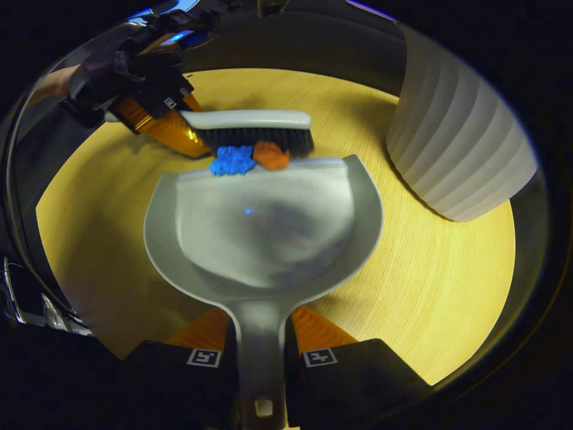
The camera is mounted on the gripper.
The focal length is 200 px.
Of the two, pixel (179, 194) and pixel (253, 268), the farther is pixel (179, 194).
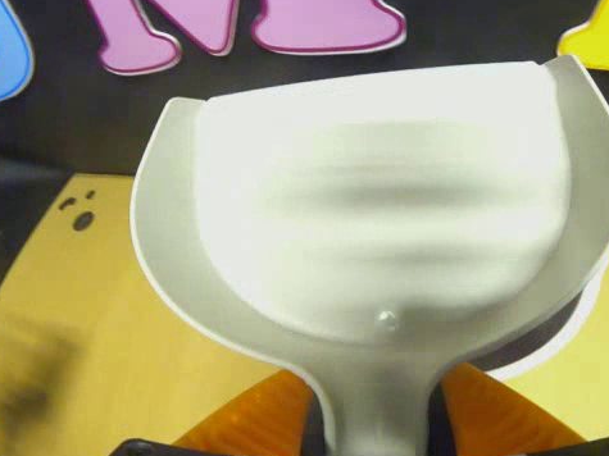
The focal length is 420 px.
Of the two, pixel (296, 396) and pixel (537, 232), the farther is pixel (537, 232).
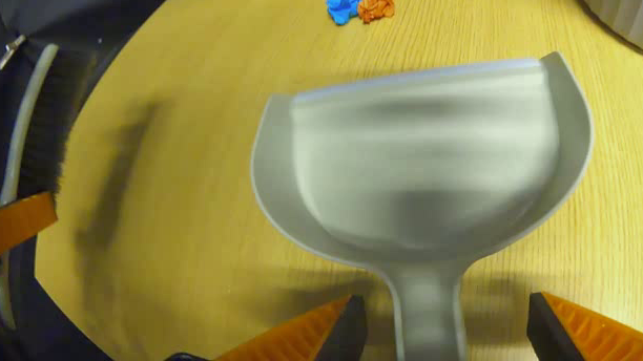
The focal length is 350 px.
Of the two, pixel (161, 230) and pixel (303, 175), the farther is pixel (161, 230).
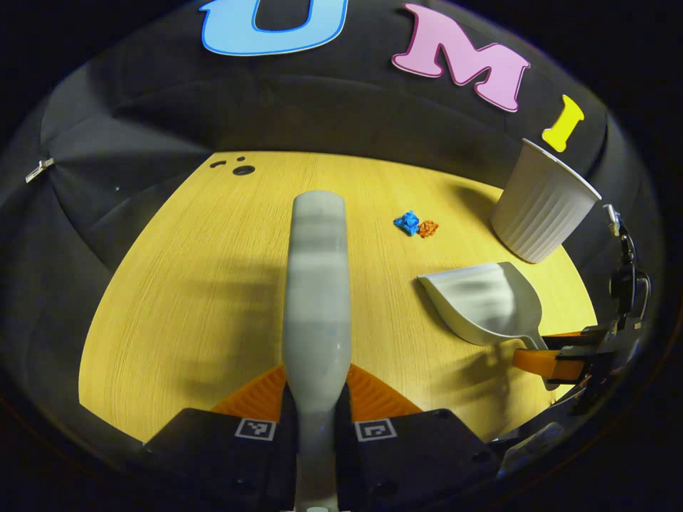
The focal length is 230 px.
Of the two, pixel (390, 139) and pixel (133, 232), the farther is pixel (390, 139).
